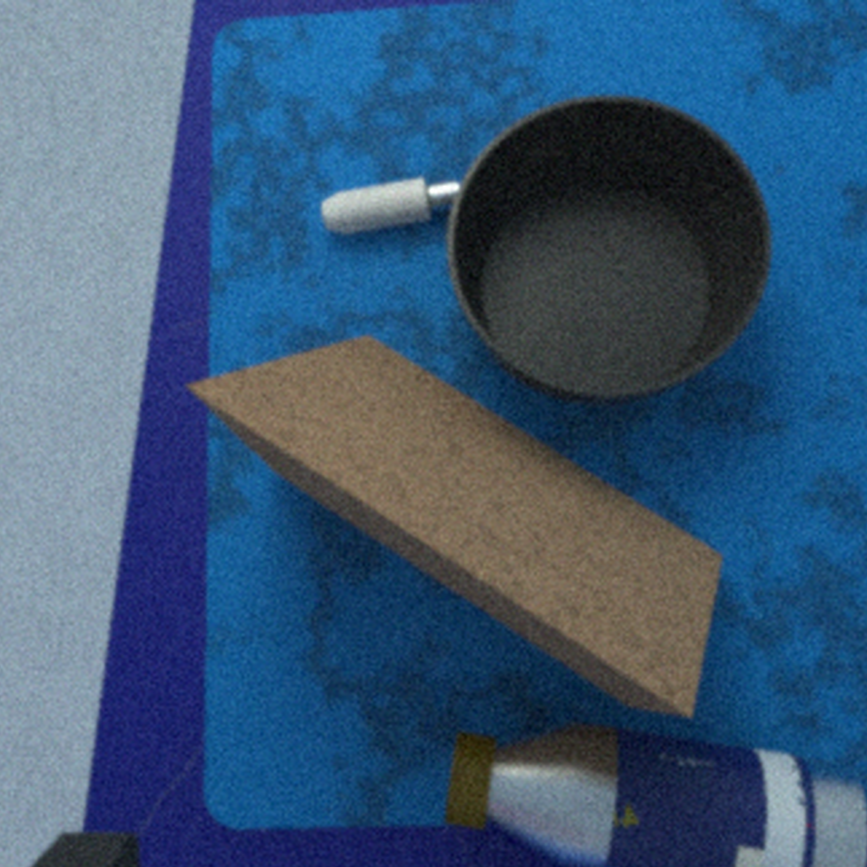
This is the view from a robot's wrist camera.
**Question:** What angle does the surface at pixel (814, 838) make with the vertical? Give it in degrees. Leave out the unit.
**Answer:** 85

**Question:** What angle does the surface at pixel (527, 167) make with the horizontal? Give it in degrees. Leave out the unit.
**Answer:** 75

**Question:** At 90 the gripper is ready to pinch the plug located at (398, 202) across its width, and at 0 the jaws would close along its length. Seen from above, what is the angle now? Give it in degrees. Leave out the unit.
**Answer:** 8

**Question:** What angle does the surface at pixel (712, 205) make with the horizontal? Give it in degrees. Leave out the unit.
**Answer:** 75

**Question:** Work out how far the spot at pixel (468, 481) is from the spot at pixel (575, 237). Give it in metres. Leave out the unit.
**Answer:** 0.132

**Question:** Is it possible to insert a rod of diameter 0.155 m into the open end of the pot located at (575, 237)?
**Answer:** Nope

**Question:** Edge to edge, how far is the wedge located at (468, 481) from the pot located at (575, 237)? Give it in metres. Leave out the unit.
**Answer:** 0.016

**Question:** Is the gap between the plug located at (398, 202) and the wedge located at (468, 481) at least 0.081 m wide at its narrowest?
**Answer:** Nope

